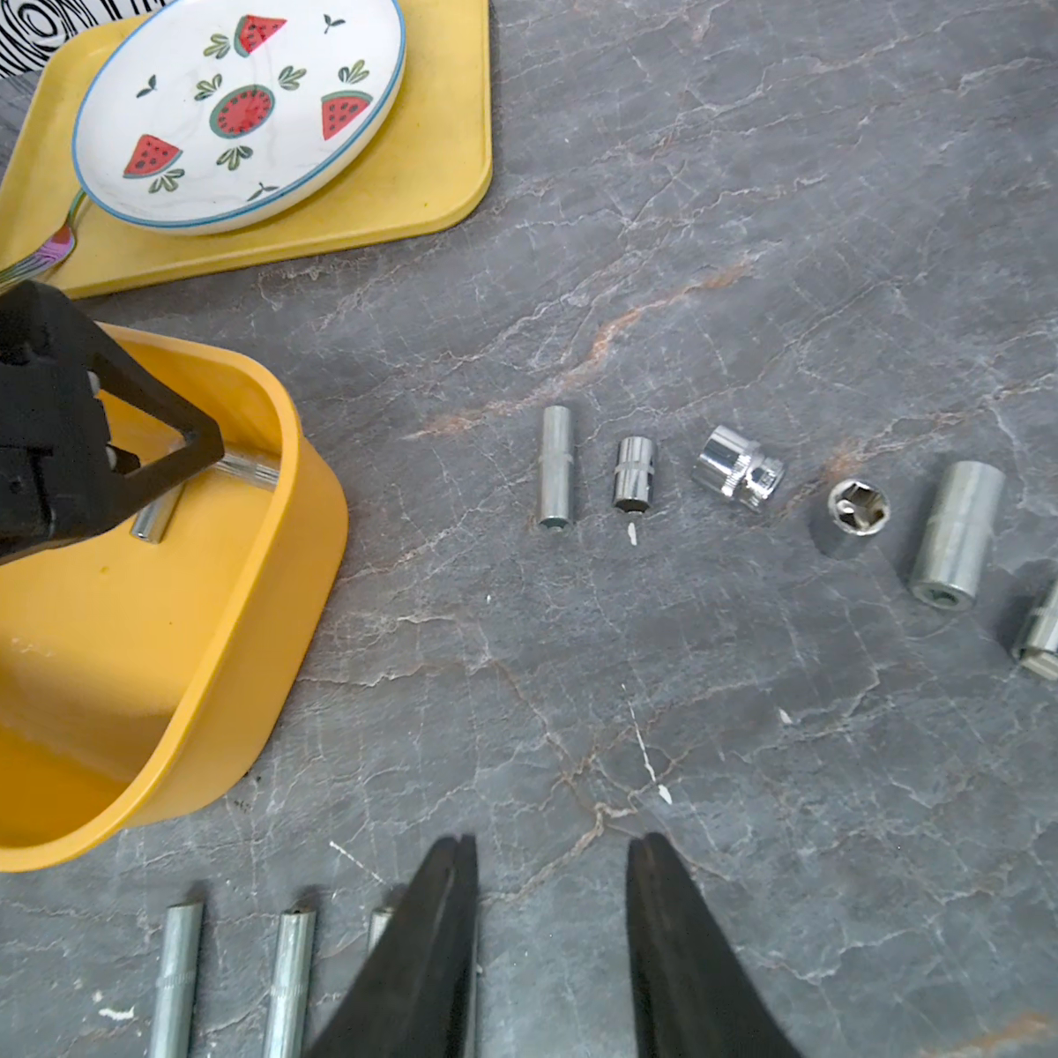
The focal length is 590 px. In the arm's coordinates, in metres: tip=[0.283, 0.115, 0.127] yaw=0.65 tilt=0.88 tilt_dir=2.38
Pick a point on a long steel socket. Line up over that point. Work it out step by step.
Long steel socket: pixel (945, 578)
Spot straight below the gripper: (616, 832)
Gap right in the picture ≈ 0.114 m
Gap up in the picture ≈ 0.074 m
Picture right, in the arm's axes = (cos(yaw), sin(yaw)) = (cos(0.65), sin(0.65)) = (0.796, 0.605)
Picture up, in the arm's axes = (-sin(yaw), cos(yaw)) = (-0.605, 0.796)
Move = gap right · picture right + gap up · picture up = 0.114 · (0.796, 0.605) + 0.074 · (-0.605, 0.796) = (0.046, 0.128) m
New position = tip + move = (0.283, 0.115) + (0.046, 0.128) = (0.329, 0.243) m
Distance to move = √(0.046² + 0.128²) = 0.136 m
Lined up before the move (within 0.02 m)? 0.136 ≥ 0.02, so no
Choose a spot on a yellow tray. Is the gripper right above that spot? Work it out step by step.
Yellow tray: pixel (416, 182)
Spot straight below the gripper: (616, 832)
Gap right in the picture ≈ -0.096 m
Gap up in the picture ≈ 0.293 m
Picture right, in the arm's axes = (cos(yaw), sin(yaw)) = (cos(0.65), sin(0.65)) = (0.796, 0.605)
Picture up, in the arm's axes = (-sin(yaw), cos(yaw)) = (-0.605, 0.796)
Move = gap right · picture right + gap up · picture up = -0.096 · (0.796, 0.605) + 0.293 · (-0.605, 0.796) = (-0.254, 0.175) m
New position = tip + move = (0.283, 0.115) + (-0.254, 0.175) = (0.029, 0.290) m
Distance to move = √((-0.254)² + 0.175²) = 0.308 m
Lined up (within 0.02 m)? 0.308 ≥ 0.02, so no
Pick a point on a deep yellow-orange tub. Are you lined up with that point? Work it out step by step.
Deep yellow-orange tub: pixel (46, 707)
Spot straight below the gripper: (616, 832)
Gap right in the picture ≈ -0.237 m
Gap up in the picture ≈ 0.039 m
Picture right, in the arm's axes = (cos(yaw), sin(yaw)) = (cos(0.65), sin(0.65)) = (0.796, 0.605)
Picture up, in the arm's axes = (-sin(yaw), cos(yaw)) = (-0.605, 0.796)
Move = gap right · picture right + gap up · picture up = -0.237 · (0.796, 0.605) + 0.039 · (-0.605, 0.796) = (-0.212, -0.112) m
New position = tip + move = (0.283, 0.115) + (-0.212, -0.112) = (0.071, 0.003) m
Distance to move = √((-0.212)² + (-0.112)²) = 0.240 m
Lined up (within 0.02 m)? 0.240 ≥ 0.02, so no
